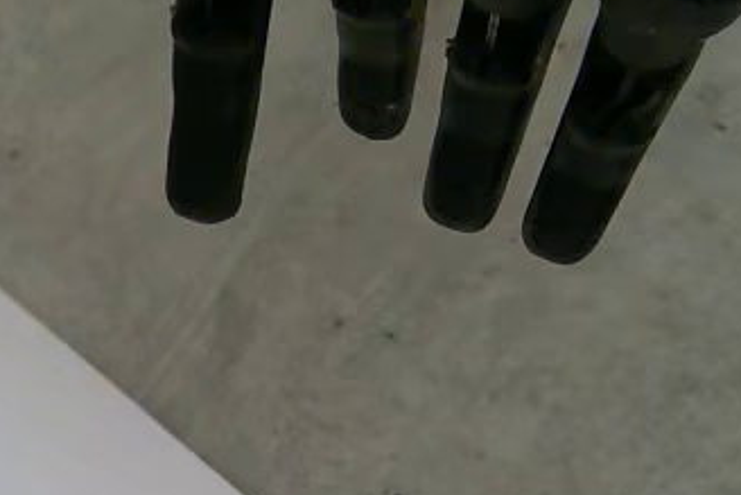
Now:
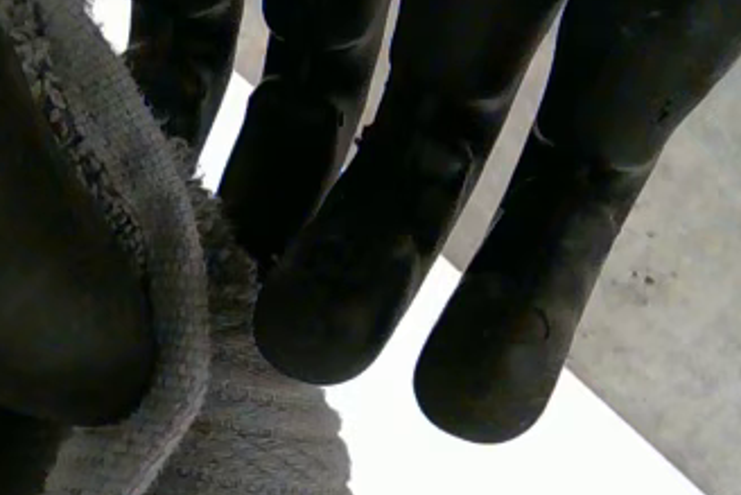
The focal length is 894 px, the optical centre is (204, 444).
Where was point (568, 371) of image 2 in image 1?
out of view
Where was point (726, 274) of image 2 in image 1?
[458, 491]
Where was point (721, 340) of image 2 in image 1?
out of view
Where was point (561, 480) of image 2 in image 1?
out of view
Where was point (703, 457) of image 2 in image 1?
out of view
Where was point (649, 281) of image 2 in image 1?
out of view
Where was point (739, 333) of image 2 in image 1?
out of view
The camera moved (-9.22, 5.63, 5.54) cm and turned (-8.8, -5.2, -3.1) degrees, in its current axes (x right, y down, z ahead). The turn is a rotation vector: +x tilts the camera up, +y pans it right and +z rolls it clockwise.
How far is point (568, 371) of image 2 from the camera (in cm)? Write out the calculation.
In image 1: out of view, so can't triangulate
Estimated depth ≈ 61.5 cm
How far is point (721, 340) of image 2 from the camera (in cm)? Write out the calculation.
In image 1: out of view, so can't triangulate
Estimated depth ≈ 57.2 cm
